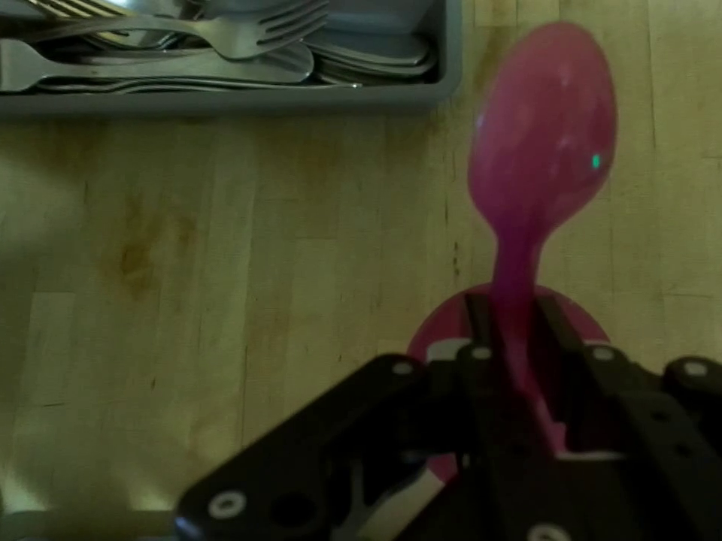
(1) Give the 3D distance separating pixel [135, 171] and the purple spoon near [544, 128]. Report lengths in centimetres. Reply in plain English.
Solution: 24.5 cm or so.
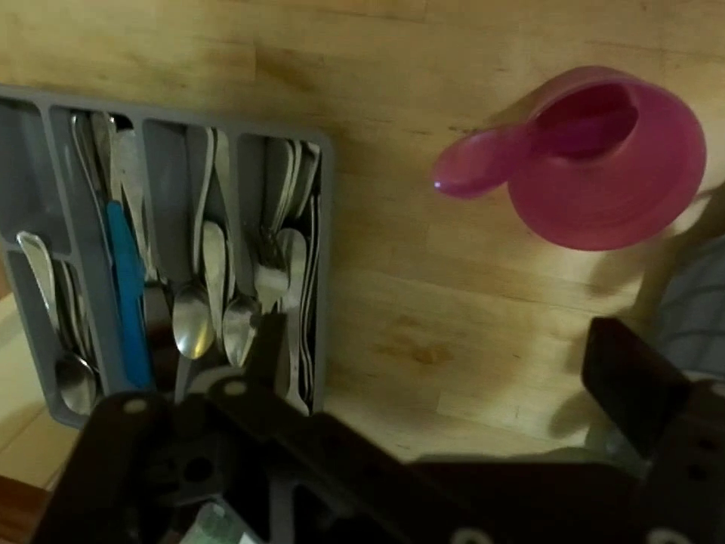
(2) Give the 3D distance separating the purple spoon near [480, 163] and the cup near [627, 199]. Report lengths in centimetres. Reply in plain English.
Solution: 10.8 cm or so.
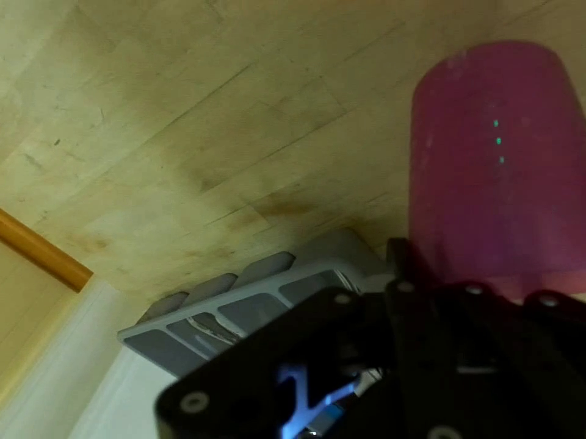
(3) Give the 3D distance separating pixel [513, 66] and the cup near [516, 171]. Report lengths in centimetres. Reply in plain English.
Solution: 4.6 cm or so.
